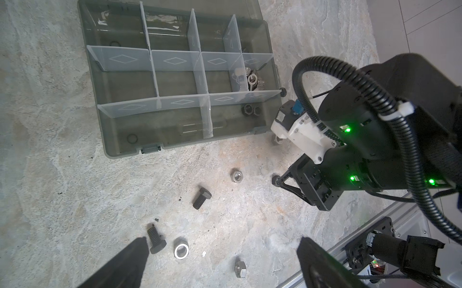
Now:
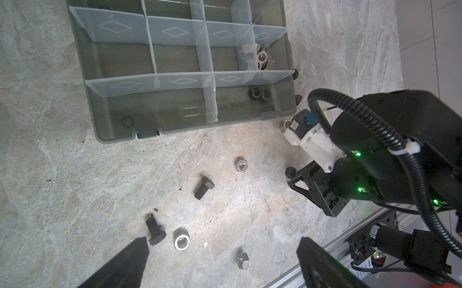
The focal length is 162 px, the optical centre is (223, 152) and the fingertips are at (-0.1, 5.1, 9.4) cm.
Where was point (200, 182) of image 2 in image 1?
[198, 193]
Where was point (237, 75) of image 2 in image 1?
[230, 95]
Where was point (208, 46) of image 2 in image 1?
[204, 72]
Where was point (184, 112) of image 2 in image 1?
[183, 129]
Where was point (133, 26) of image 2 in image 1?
[139, 58]
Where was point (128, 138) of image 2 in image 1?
[133, 153]
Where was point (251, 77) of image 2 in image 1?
[243, 97]
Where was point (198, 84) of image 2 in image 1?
[195, 104]
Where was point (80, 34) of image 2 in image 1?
[93, 65]
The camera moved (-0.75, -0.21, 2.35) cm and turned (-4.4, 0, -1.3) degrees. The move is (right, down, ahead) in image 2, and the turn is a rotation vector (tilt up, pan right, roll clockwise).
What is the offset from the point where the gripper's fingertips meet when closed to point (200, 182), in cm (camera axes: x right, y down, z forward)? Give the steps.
Same point in image 1: (198, 193)
Lens distortion: small
Corrected for the turn = (198, 193) rotated by (4.4, 0, 1.3) degrees = (198, 179)
Parallax in y = 179 - 182 = -3 px, too small to triangulate
Estimated depth ≈ 27.4 cm
Right of the camera ≈ -4.0 cm
Down from the camera ≈ 4.8 cm
Offset = (right, down, depth) - fingertips = (-4.0, 4.8, 27.4) - (-0.1, 5.1, 9.4) = (-3.9, -0.3, 18.0) cm
Would closing now pinch that exact spot? no
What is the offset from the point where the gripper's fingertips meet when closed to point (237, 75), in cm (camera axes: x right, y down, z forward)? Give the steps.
Same point in image 1: (230, 95)
Lens distortion: small
Corrected for the turn = (230, 95) rotated by (4.4, 0, 1.3) degrees = (232, 81)
Parallax in y = 81 - 75 = 6 px, too small to triangulate
Estimated depth ≈ 24.1 cm
Right of the camera ≈ 2.0 cm
Down from the camera ≈ -10.8 cm
Offset = (right, down, depth) - fingertips = (2.0, -10.8, 24.1) - (-0.1, 5.1, 9.4) = (2.1, -15.9, 14.7) cm
Would closing now pinch that exact spot? no
